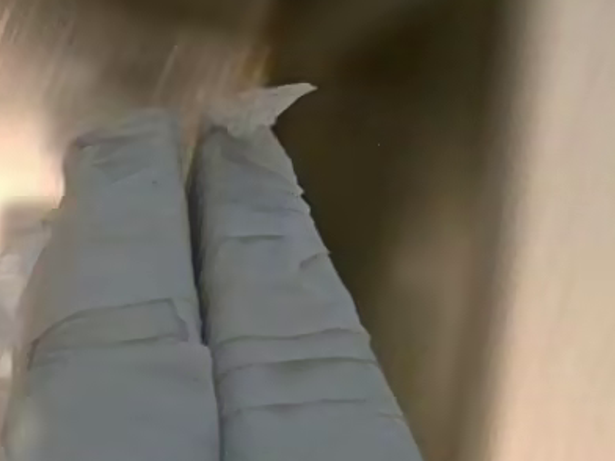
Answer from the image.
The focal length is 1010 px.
From where this photo was taken, how far away is point (184, 55), in cm? No need to be exact.
=> around 48 cm
Which is nearer to the camera, would you say: point (557, 220) or point (185, 49)?
=> point (557, 220)
How far away from the viewer does point (363, 231) sit, in cm? No need to be exact.
=> around 40 cm
From this vantage point, how far off is point (118, 83), in cm? No need to be exact.
=> around 48 cm
Which of point (350, 209) and point (479, 289) is the camera farther from?
=> point (350, 209)
